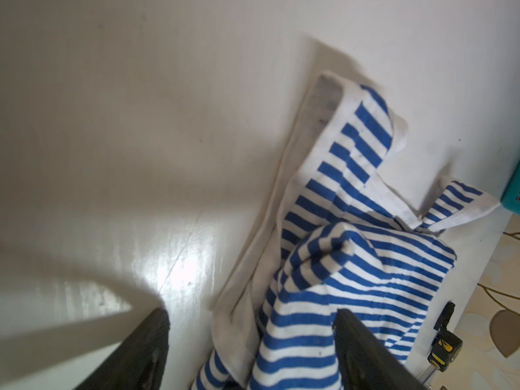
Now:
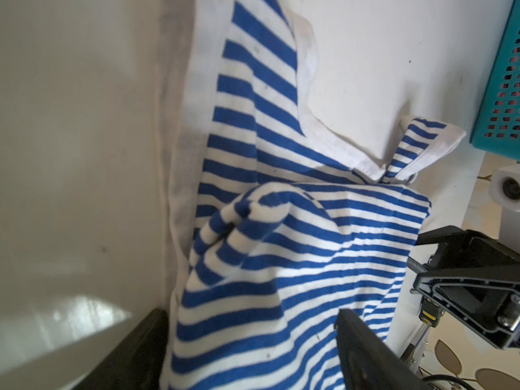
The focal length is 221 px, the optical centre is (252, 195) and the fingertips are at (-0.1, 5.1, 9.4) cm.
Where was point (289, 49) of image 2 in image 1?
[387, 135]
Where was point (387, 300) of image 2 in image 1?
[405, 338]
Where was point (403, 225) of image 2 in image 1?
[429, 271]
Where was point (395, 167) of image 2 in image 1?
[429, 220]
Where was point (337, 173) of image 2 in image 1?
[383, 219]
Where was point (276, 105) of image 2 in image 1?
[363, 170]
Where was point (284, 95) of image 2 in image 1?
[372, 164]
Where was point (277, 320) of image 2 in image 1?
[327, 327]
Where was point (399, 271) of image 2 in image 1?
[420, 313]
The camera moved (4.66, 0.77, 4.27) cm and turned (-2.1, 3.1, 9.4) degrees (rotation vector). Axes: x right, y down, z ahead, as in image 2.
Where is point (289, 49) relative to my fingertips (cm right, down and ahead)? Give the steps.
Match in image 1: (387, 135)
Lens distortion: small
Without the rotation = (387, 135) rotated by (2.1, -3.1, -9.4) degrees = (361, 108)
Parallax in x = 361 − 289 = 72 px
Pixels from centre = 361 − 252 = 109 px
Depth = (focal length × move right − pixels from centre × move ahead) / parallax = (221 × 4.66 − 109 × 4.27) / 72 = (1029.86 − 465.43) / 72 = 564.43 / 72 = 7.8 cm
Right of the camera ≈ 1.3 cm
Down from the camera ≈ -4.9 cm
From the fingertips = (right, down, depth) − fingertips = (1.3, -4.9, 7.8) − (-0.1, 5.1, 9.4) = (1.4, -10.0, -1.6) cm
Is that point where the fingertips would close? no
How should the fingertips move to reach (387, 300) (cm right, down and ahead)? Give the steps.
Match in image 1: (405, 338)
Lens distortion: small
Without the rotation = (405, 338) rotated by (2.1, -3.1, -9.4) degrees = (404, 298)
Parallax in x = 404 − 387 = 17 px
Pixels from centre = 404 − 252 = 152 px
Depth = (focal length × move right − pixels from centre × move ahead) / parallax = (221 × 4.66 − 152 × 4.27) / 17 = (1029.86 − 649.04) / 17 = 380.82 / 17 = 22.4 cm
Right of the camera ≈ 13.7 cm
Down from the camera ≈ 9.9 cm
From the fingertips = (right, down, depth) − fingertips = (13.7, 9.9, 22.4) − (-0.1, 5.1, 9.4) = (13.8, 4.8, 13.0) cm
Is that point where the fingertips would close? no
